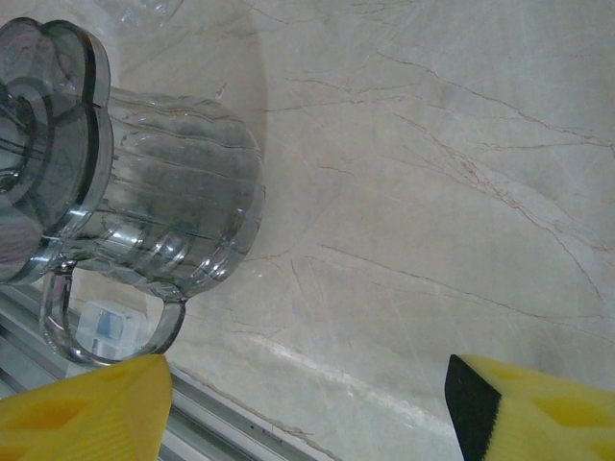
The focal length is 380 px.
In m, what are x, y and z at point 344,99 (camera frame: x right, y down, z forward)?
(0.021, -0.066, 0.188)

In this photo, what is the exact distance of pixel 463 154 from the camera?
0.528 feet

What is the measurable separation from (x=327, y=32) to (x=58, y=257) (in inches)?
6.42

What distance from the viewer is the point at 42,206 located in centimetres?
11.5

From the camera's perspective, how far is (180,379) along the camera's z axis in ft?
0.71

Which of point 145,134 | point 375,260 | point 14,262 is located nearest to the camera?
point 14,262

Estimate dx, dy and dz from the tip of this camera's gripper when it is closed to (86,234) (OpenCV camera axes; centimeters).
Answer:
(-7.5, -3.4, 3.4)

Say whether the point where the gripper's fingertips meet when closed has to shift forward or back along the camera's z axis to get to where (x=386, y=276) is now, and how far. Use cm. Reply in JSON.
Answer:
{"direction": "forward", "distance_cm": 7.8}

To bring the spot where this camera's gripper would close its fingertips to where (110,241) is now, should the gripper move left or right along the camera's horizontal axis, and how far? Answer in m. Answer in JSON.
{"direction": "left", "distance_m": 0.070}

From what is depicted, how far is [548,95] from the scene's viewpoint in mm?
149

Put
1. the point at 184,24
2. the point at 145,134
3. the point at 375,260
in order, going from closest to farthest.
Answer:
the point at 145,134 < the point at 375,260 < the point at 184,24

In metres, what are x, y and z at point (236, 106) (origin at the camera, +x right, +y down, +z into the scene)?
(-0.038, -0.072, 0.217)

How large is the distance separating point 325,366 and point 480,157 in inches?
4.59

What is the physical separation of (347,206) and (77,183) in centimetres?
11.3

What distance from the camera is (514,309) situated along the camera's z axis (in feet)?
0.48

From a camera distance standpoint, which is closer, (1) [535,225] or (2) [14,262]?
(2) [14,262]

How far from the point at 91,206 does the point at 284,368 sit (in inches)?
4.70

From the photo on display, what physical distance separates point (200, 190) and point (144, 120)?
34 mm

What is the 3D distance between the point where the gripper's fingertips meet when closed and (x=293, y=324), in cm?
9.7

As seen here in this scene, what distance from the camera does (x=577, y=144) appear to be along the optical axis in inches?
5.63

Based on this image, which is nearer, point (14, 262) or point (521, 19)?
point (14, 262)

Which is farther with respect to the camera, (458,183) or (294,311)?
(294,311)

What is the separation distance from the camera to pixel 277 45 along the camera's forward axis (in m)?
0.21

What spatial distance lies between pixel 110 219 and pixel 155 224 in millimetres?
17

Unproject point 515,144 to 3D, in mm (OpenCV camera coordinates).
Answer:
(86, -36, 152)

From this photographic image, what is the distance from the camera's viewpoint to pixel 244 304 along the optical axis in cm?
20.2

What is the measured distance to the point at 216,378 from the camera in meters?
0.21
